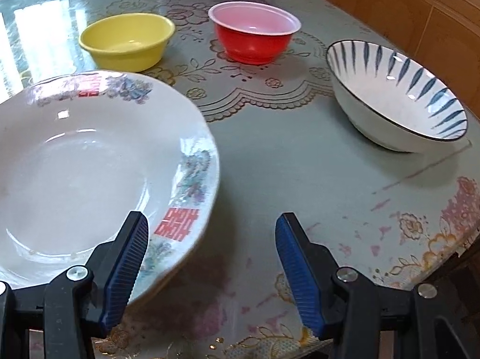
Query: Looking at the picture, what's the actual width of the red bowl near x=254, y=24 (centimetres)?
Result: About 9.2 cm.
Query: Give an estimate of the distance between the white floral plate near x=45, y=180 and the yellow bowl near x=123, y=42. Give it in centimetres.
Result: Best guess: 24.3 cm.
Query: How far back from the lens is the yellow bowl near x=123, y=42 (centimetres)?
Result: The yellow bowl near x=123, y=42 sits about 37.0 cm away.
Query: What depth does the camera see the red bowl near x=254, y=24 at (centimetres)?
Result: I'd estimate 38.9 cm.
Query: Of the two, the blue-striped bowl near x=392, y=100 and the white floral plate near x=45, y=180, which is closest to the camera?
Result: the white floral plate
